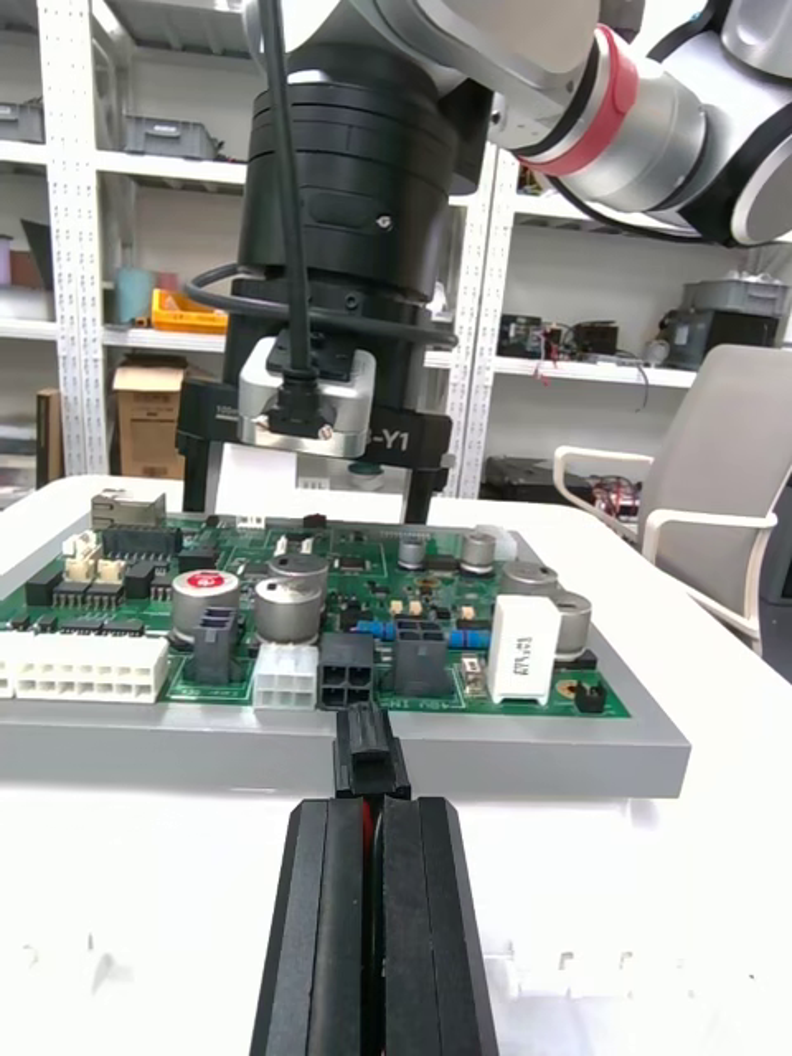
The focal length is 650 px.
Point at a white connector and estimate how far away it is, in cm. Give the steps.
Position in the image: (276, 677)
Edges: (253, 676), (315, 676)
Size in pixels = 315 − 253 = 62 px
True size ≈ 1.5 cm
Depth = focal length × true size / size in pixels = 650 × 1.5 / 62 = 15.7 cm
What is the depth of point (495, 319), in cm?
230.7
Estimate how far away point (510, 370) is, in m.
2.387
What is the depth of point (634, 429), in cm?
288.9
